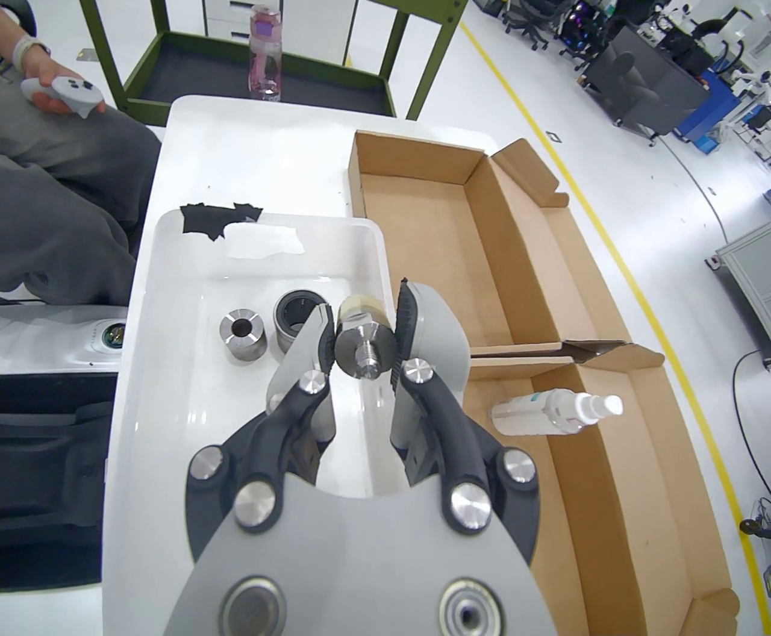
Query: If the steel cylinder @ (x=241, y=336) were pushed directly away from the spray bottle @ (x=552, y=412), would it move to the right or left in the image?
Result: left
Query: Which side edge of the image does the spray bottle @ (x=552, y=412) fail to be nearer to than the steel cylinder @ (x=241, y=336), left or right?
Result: left
